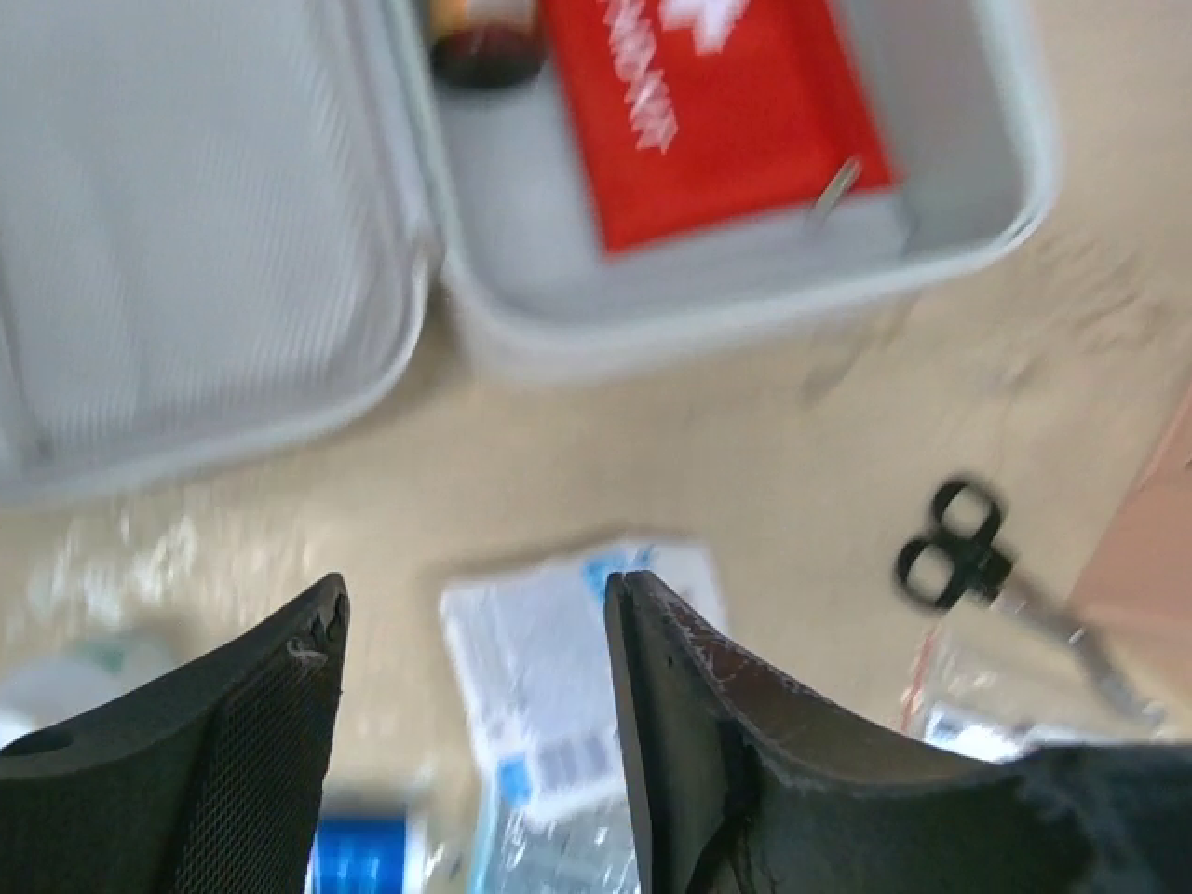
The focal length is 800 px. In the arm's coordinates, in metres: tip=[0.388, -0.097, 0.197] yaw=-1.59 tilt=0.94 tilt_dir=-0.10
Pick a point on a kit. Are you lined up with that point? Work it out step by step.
Kit: at (176, 190)
Going straight down, the gripper lands at: (464, 562)
Gap right in the image ≈ -0.099 m
Gap up in the image ≈ 0.124 m
Image right, in the arm's axes = (cos(yaw), sin(yaw)) = (cos(-1.59), sin(-1.59)) = (-0.019, -1.000)
Image up, in the arm's axes = (-sin(yaw), cos(yaw)) = (1.000, -0.019)
Move = gap right × image right + gap up × image up = -0.099 × (-0.019, -1.000) + 0.124 × (1.000, -0.019) = (0.126, 0.097) m
New position = tip + move = (0.388, -0.097) + (0.126, 0.097) = (0.514, 0.000) m
Distance to move = √(0.126² + 0.097²) = 0.159 m
Lined up (within 0.02 m)? 0.159 ≥ 0.02, so no
